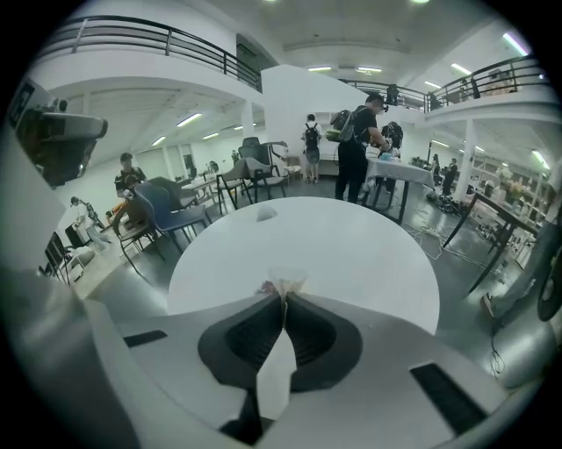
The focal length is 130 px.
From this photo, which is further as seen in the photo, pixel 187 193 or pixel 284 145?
pixel 284 145

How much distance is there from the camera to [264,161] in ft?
9.112

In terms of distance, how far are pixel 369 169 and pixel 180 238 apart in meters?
2.523

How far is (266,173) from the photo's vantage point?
6.875 feet

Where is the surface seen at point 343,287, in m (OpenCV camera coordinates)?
(0.092, 0.094, 0.186)

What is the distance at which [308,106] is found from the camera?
3014 mm

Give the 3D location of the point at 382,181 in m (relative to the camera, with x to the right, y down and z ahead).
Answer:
(1.169, -0.540, 1.329)

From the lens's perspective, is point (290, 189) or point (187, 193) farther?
point (290, 189)

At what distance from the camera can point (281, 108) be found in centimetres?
325.8

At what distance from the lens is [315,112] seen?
304.5cm

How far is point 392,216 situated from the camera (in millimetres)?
1684

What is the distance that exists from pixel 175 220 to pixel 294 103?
4.316 meters

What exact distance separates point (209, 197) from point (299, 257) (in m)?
2.980

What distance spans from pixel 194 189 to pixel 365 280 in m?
2.759

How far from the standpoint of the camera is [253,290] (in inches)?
7.62

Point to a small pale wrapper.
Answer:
[285,285]

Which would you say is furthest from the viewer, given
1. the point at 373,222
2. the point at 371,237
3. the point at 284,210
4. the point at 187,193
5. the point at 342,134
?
the point at 187,193

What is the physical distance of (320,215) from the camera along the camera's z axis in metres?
0.365
